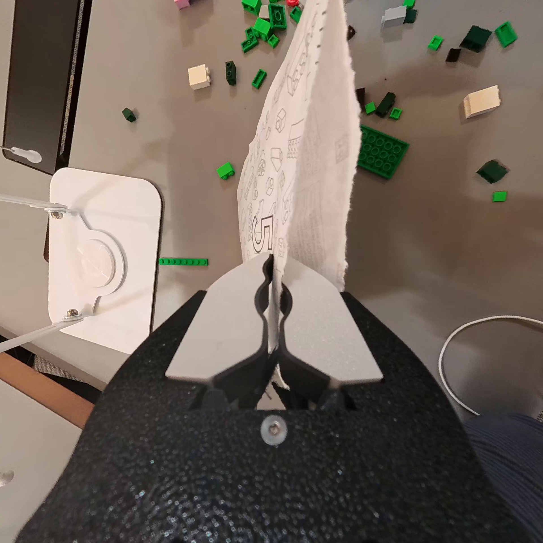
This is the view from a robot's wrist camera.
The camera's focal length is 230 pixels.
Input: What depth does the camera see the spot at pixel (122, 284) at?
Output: Looks like 29.6 centimetres.
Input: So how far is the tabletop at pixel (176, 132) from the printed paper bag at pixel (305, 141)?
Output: approx 21.8 centimetres
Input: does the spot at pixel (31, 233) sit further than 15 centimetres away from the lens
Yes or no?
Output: yes
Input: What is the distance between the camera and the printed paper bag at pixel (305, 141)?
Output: The camera is 10.5 centimetres from the printed paper bag at pixel (305, 141).
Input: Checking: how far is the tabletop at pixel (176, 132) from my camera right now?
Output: About 25.7 centimetres from the camera.
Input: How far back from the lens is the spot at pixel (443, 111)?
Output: 19.9 centimetres from the camera.
